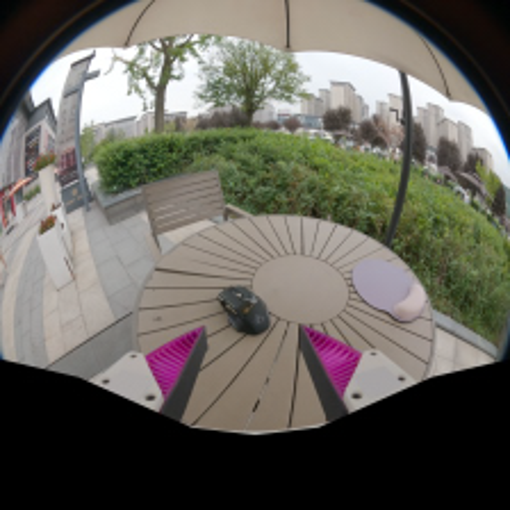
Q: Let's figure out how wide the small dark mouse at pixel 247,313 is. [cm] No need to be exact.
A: 8 centimetres.
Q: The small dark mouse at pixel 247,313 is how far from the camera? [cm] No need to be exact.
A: 36 centimetres.
